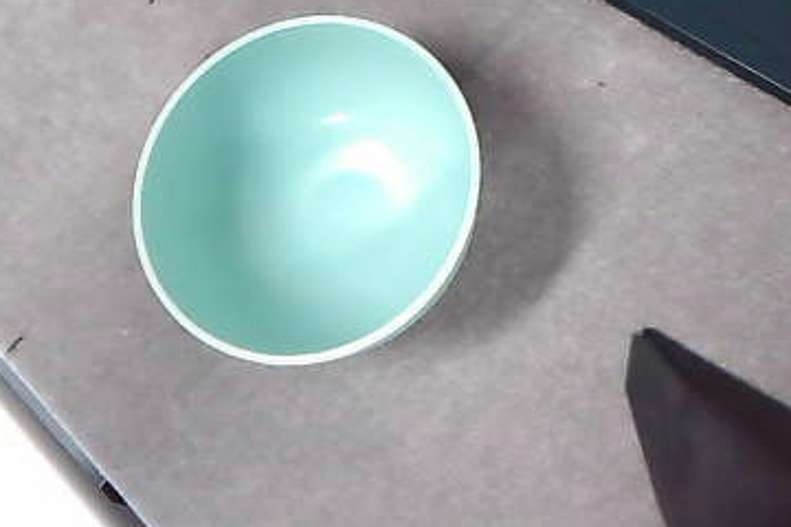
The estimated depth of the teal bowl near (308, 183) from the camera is 37.8 cm.
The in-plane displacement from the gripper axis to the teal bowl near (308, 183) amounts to 0.2 cm right and 8.5 cm down.
